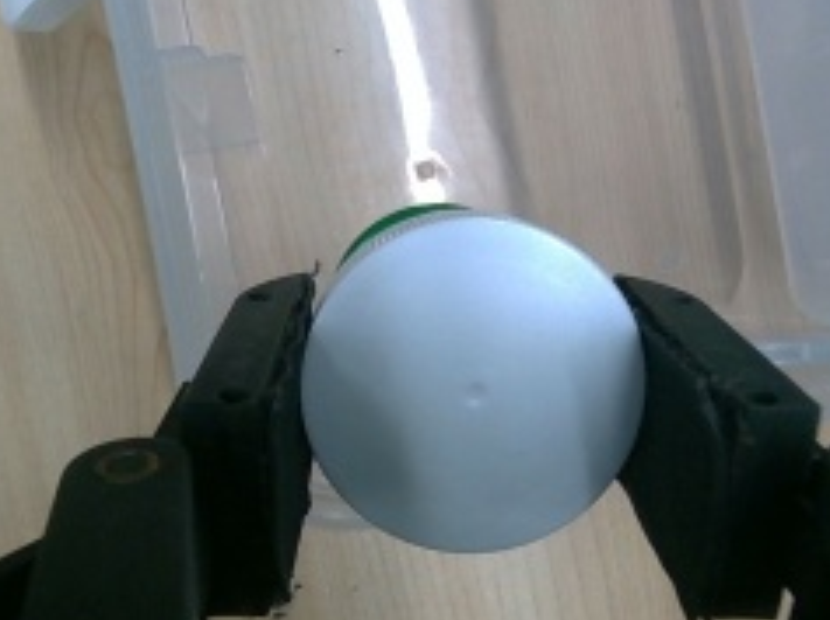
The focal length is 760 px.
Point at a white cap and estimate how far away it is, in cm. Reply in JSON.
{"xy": [474, 348], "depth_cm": 8.3}
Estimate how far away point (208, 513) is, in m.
0.073
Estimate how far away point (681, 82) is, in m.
0.269
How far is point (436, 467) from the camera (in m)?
0.084
